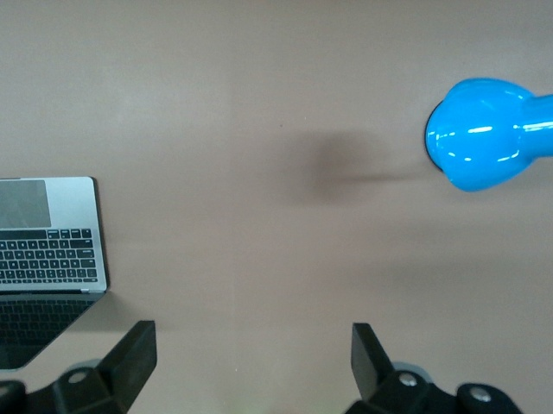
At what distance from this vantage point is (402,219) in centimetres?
58.6

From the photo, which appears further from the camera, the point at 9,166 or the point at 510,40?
the point at 9,166

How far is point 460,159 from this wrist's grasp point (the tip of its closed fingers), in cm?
28.9

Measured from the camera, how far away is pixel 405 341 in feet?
2.05

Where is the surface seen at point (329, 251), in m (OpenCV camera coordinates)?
(0.091, 0.077, 0.597)

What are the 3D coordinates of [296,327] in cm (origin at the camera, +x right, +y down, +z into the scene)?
(3.4, 22.3, 62.4)

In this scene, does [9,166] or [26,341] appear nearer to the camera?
[26,341]

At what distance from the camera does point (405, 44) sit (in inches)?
21.07

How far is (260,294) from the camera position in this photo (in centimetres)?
61.3

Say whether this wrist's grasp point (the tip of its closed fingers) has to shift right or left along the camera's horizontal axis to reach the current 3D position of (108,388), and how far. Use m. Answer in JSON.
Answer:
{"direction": "left", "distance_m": 0.046}

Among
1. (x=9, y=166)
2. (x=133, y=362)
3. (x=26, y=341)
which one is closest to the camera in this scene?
(x=133, y=362)

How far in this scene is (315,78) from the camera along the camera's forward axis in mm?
547

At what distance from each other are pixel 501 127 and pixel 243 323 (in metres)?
0.51

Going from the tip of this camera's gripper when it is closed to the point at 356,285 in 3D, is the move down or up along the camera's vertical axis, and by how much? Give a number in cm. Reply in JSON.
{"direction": "down", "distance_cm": 8.0}

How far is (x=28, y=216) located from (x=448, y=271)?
75.5 cm

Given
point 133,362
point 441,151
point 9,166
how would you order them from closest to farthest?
1. point 133,362
2. point 441,151
3. point 9,166

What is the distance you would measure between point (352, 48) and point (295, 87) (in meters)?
0.11

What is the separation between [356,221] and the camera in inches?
23.12

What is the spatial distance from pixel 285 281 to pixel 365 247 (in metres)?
0.16

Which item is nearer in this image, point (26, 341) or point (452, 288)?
point (26, 341)

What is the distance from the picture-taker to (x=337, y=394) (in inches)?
25.51

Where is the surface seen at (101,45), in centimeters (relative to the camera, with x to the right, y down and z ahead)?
(-29.0, -26.8, 54.2)

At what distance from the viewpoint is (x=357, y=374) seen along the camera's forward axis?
138mm

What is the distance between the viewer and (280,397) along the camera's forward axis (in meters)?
0.65

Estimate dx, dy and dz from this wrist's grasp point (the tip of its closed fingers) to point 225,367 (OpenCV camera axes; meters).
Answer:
(-0.092, 0.248, 0.477)

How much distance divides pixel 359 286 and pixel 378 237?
9.7 cm

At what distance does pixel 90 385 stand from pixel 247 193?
0.49 metres
